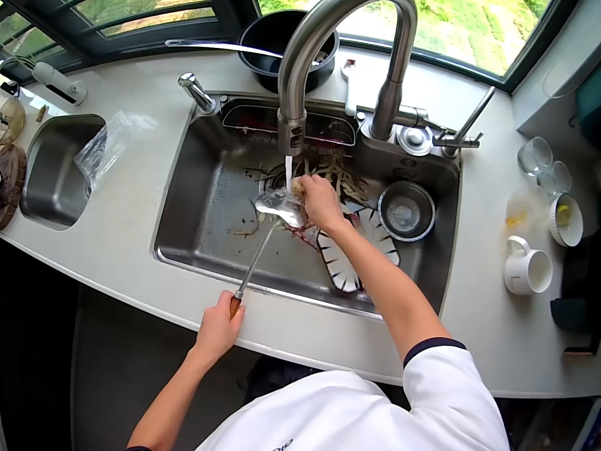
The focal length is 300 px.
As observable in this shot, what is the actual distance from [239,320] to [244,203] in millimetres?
392

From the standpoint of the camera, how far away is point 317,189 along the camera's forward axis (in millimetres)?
566

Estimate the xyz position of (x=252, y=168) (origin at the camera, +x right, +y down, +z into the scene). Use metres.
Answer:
(-0.135, -0.165, 0.828)

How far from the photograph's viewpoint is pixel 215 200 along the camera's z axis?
81.0 cm

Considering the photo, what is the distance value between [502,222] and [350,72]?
1.497ft

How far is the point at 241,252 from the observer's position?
2.581 ft

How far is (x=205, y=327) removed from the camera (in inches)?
18.10

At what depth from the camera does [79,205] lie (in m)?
0.855

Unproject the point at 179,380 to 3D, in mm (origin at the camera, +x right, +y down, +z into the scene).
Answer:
(-185, 246, 392)

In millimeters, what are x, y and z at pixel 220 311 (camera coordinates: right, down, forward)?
(-134, 146, 474)

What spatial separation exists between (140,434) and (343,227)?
48.8 cm

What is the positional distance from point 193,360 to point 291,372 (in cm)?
18.9

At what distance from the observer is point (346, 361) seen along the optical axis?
536 millimetres

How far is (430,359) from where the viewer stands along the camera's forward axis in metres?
0.276

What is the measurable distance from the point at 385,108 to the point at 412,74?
14.6cm

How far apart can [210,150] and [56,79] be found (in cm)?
53.1

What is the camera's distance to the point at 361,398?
287mm

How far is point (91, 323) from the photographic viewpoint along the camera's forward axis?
185.1 centimetres
